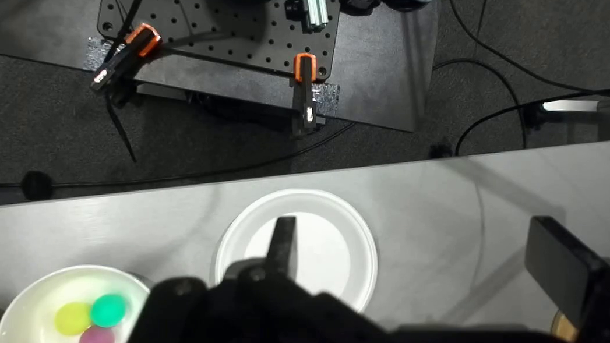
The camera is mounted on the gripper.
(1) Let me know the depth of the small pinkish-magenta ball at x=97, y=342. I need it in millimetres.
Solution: Roughly 523 millimetres.
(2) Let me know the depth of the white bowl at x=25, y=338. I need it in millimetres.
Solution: Roughly 510 millimetres.
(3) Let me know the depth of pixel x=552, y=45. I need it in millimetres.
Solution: Roughly 1552 millimetres.
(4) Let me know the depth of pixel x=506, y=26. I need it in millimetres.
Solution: Roughly 1521 millimetres.
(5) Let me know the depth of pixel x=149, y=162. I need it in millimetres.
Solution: Roughly 1341 millimetres.
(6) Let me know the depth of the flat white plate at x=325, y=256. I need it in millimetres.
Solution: Roughly 610 millimetres.
